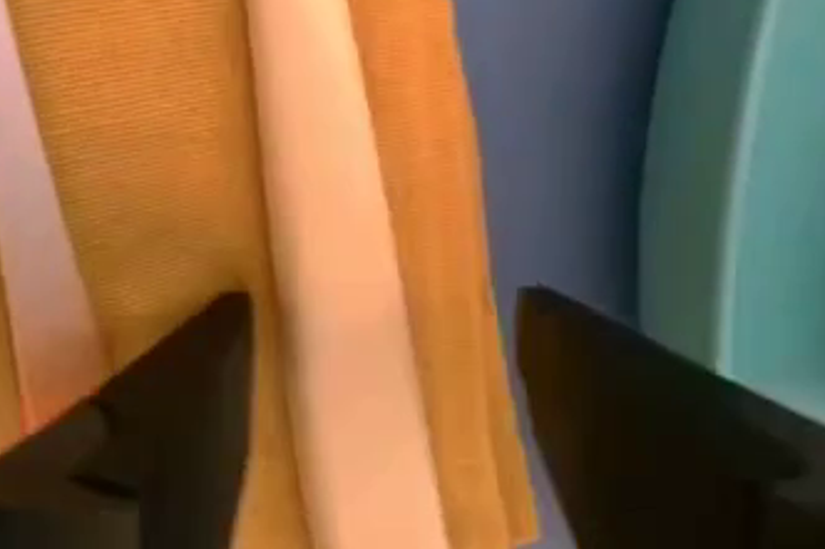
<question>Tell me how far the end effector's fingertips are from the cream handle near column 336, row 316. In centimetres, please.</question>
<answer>Around 0.8 centimetres, I'd say.</answer>
